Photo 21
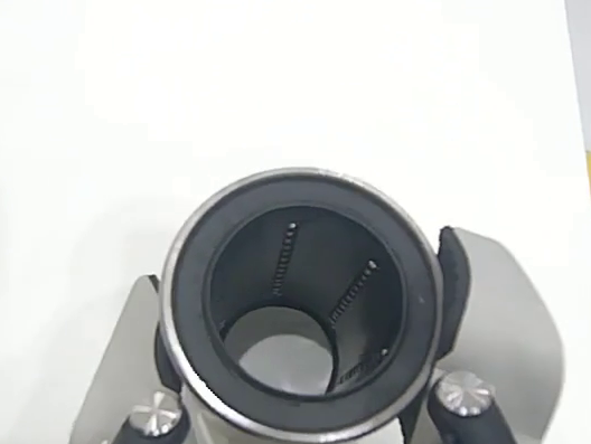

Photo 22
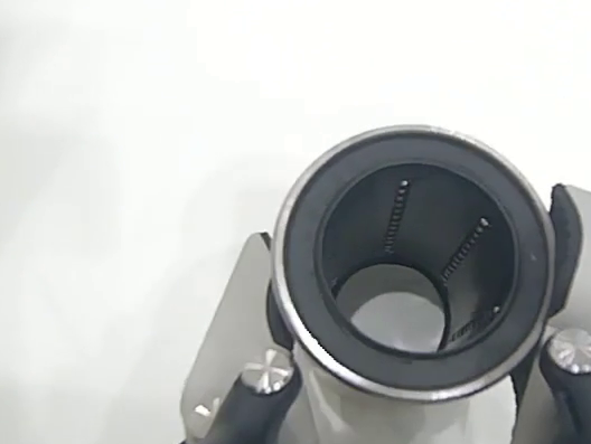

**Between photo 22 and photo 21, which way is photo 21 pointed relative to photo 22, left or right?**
Right.

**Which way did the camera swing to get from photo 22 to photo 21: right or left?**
Right.

